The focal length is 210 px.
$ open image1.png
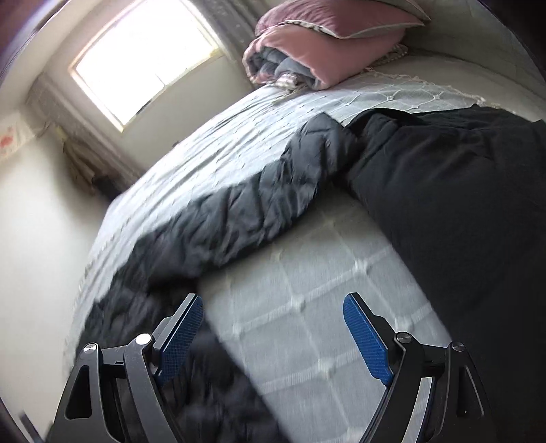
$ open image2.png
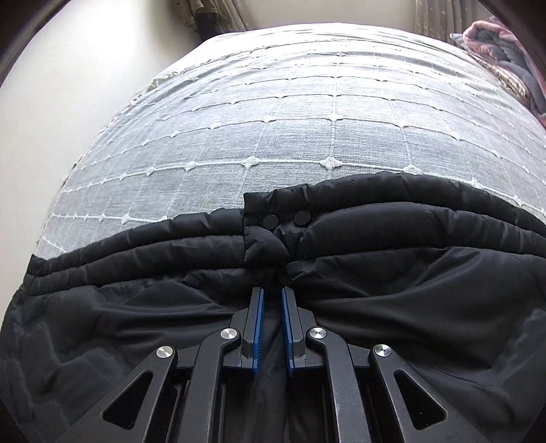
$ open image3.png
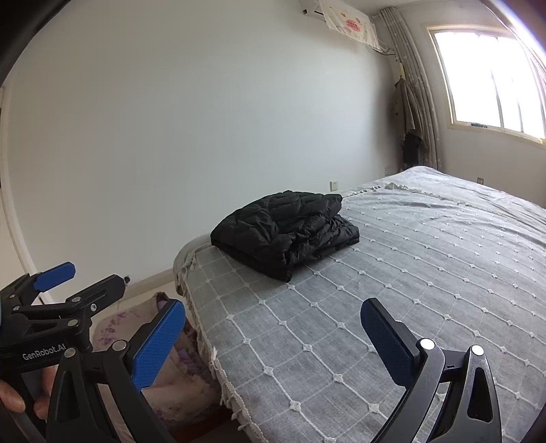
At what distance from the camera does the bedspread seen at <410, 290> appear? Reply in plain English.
That's 33.7 cm.
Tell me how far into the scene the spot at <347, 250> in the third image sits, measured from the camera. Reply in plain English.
That's 50.8 cm.
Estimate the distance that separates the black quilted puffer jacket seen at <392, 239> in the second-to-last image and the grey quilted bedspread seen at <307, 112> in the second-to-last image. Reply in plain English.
Estimated: 17.5 cm.
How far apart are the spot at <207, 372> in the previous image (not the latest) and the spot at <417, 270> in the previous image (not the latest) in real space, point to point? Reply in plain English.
My estimate is 11.3 cm.
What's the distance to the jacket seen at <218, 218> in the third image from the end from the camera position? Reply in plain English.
I'd estimate 31.9 cm.
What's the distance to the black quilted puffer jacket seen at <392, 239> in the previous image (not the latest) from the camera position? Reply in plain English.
It's 10.4 cm away.
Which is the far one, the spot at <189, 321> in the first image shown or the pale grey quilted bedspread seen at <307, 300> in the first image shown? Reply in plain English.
The pale grey quilted bedspread seen at <307, 300> in the first image shown is the more distant one.
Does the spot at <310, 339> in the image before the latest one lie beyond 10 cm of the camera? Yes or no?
No.
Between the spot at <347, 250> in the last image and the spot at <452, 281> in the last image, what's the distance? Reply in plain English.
roughly 27.6 cm
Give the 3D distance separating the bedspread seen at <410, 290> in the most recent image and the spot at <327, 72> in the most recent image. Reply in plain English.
Close to 180.9 cm.
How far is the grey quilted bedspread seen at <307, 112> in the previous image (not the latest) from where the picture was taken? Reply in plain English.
20.2 cm from the camera.
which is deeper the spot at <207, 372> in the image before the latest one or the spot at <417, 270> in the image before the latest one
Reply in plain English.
I'd go with the spot at <417, 270> in the image before the latest one.
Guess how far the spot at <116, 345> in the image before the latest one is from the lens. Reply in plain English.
11.6 cm, roughly.
